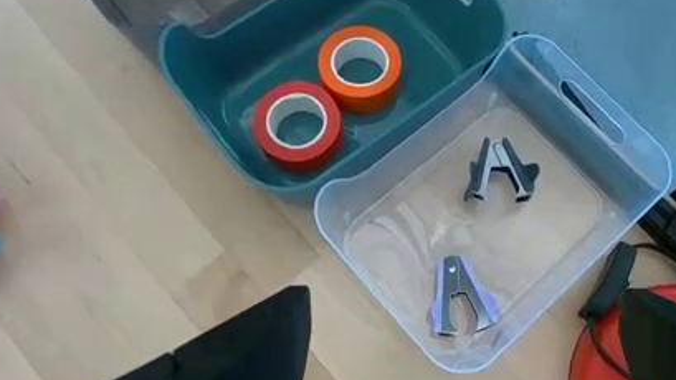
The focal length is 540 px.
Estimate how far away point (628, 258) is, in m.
0.375
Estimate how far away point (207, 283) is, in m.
0.371
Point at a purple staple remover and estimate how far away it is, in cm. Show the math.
Pixel: (458, 285)
Edges: (437, 295), (491, 295)
Size in the image = 491 - 437 = 54 px
Real size ~ 3.8 cm
Distance = focal length * real size / size in the image = 540 * 3.8 / 54 = 38.0 cm
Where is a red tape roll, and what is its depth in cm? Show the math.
Pixel: (299, 96)
Edges: (297, 81), (297, 172)
Size in the image = 172 - 81 = 91 px
Real size ~ 6.6 cm
Distance = focal length * real size / size in the image = 540 * 6.6 / 91 = 39.2 cm
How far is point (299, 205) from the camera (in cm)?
39.1
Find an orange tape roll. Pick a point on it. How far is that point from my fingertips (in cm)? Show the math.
Where the fingertips would meet: at (472, 311), depth ~ 10.9 cm
Orange tape roll: at (354, 42), depth ~ 40.0 cm
Forward = object depth - fingertip depth = 40.0 - 10.9 = 29.1 cm
Right of the fingertips ~ -5.9 cm
Down from the fingertips ~ -15.1 cm
Distance = sqrt(forward**2 + right**2 + down**2) = sqrt(29.1**2 + (-5.9)**2 + (-15.1)**2) = 33.3 cm
